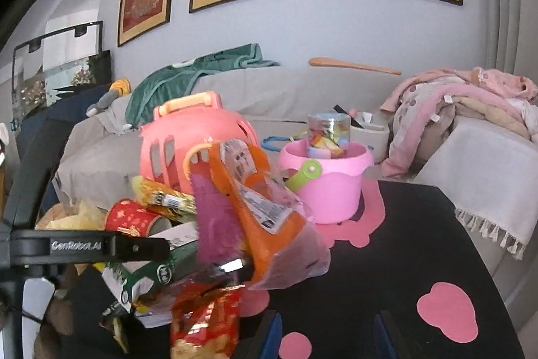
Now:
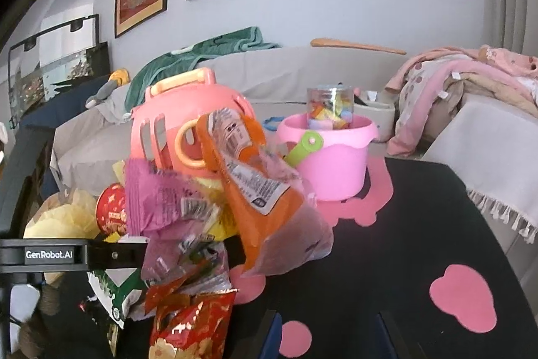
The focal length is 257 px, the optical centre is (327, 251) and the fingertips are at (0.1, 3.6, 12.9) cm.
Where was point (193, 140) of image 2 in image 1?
[197, 160]
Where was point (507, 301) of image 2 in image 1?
[488, 315]
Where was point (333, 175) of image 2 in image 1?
[330, 200]
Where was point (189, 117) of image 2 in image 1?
[197, 140]
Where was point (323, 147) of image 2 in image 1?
[322, 174]
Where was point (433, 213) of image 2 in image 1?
[422, 235]
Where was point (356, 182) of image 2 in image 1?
[351, 206]
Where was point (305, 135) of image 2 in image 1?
[305, 164]
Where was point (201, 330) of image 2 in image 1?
[217, 328]
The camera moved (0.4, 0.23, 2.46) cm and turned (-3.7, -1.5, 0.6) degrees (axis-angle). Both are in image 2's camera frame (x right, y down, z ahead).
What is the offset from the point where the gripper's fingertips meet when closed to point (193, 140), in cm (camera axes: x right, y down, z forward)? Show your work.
In image 1: (197, 160)
Lens distortion: too large to triangulate
Depth ≈ 24.0 cm
Right of the camera ≈ -14.9 cm
Down from the camera ≈ -12.3 cm
Offset = (right, down, depth) - fingertips = (-14.9, -12.3, 24.0) - (0.1, 3.6, 12.9) = (-15.0, -15.9, 11.1) cm
Between the fingers? no
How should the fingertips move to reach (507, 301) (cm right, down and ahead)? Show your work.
In image 1: (488, 315)
Lens distortion: too large to triangulate
Depth ≈ 18.5 cm
Right of the camera ≈ 16.0 cm
Down from the camera ≈ 4.5 cm
Offset = (right, down, depth) - fingertips = (16.0, 4.5, 18.5) - (0.1, 3.6, 12.9) = (15.9, 0.9, 5.6) cm
Between the fingers? no
